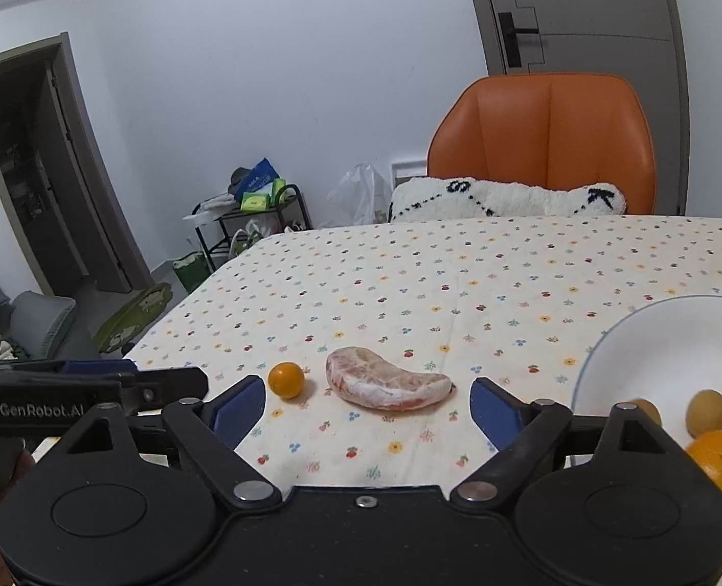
* **closest to lens, the surface at (184,303) or the surface at (199,33):** the surface at (184,303)
* **closest to lens, the surface at (630,42) or the surface at (660,412):** the surface at (660,412)
* **closest to lens, the surface at (511,416) or the surface at (322,46):** the surface at (511,416)
* **the surface at (326,237) observed depth:** 50.2 cm
* **the surface at (511,416) to the surface at (660,412) dist:** 14.3 cm
